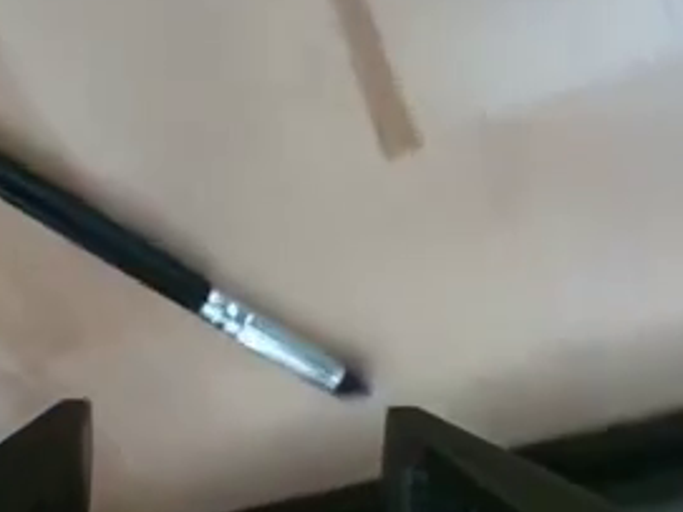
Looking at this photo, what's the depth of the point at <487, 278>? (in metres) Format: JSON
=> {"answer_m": 0.152}
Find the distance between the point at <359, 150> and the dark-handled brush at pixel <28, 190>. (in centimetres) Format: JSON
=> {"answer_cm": 5.3}
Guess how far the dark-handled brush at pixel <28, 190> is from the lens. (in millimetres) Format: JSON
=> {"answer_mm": 126}
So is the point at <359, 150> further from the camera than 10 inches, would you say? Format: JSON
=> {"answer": false}
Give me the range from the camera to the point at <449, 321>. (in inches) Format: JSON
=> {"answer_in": 6.2}
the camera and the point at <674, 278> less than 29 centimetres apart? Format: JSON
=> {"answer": true}
